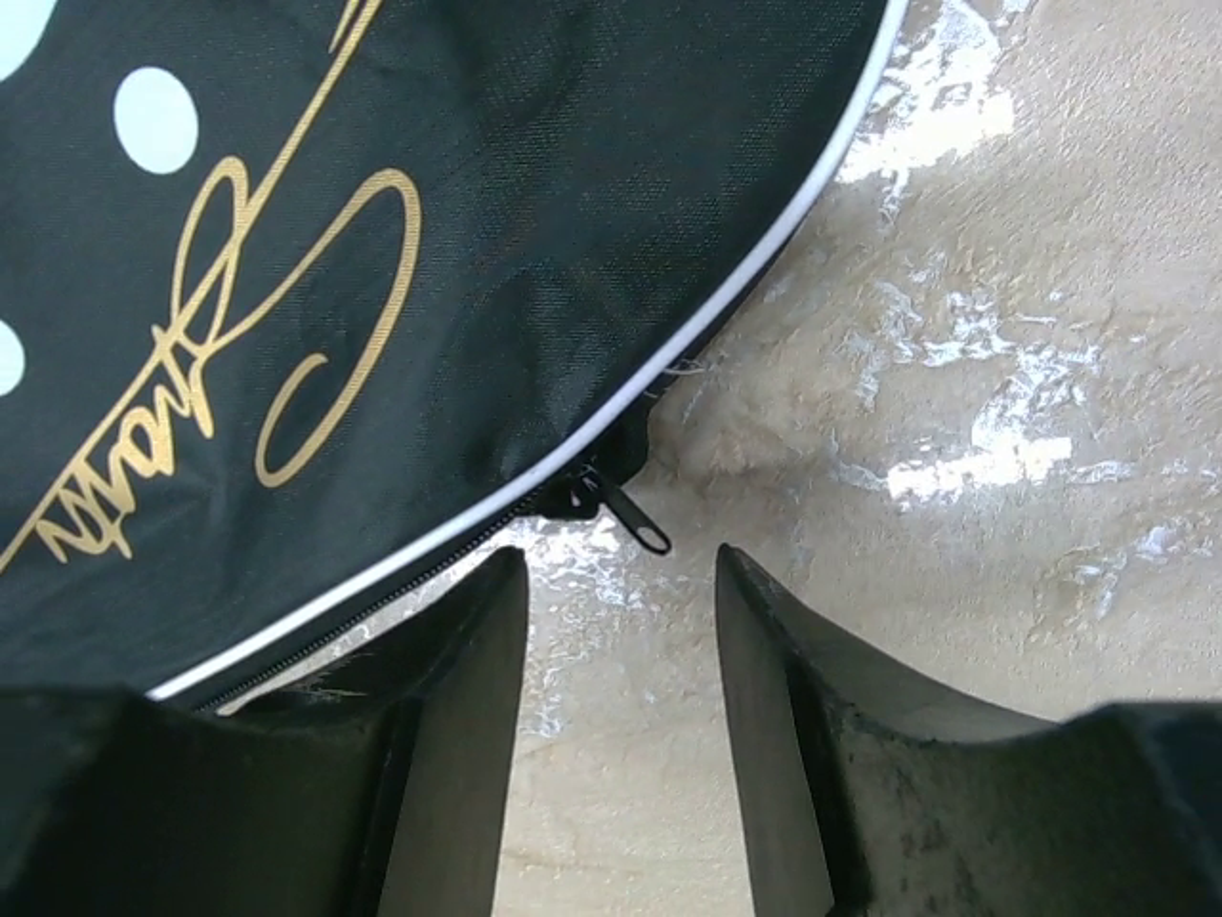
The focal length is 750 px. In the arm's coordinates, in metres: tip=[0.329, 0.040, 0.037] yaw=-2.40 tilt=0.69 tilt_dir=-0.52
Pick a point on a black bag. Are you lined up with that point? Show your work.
Black bag: pixel (354, 262)
Where the gripper would land if it went straight down: (640, 533)
Offset right in the image ≈ -0.048 m
Offset up in the image ≈ 0.057 m
Image right, in the arm's axes = (cos(yaw), sin(yaw)) = (cos(-2.40), sin(-2.40)) = (-0.737, -0.675)
Image up, in the arm's axes = (-sin(yaw), cos(yaw)) = (0.675, -0.737)
Move = offset right × image right + offset up × image up = -0.048 × (-0.737, -0.675) + 0.057 × (0.675, -0.737) = (0.074, -0.010) m
Goal = tip + move = (0.329, 0.040) + (0.074, -0.010) = (0.403, 0.030) m
Length of the move = √(0.074² + (-0.010)²) = 0.075 m
Lined up (within 0.02 m)? 0.075 ≥ 0.02, so no
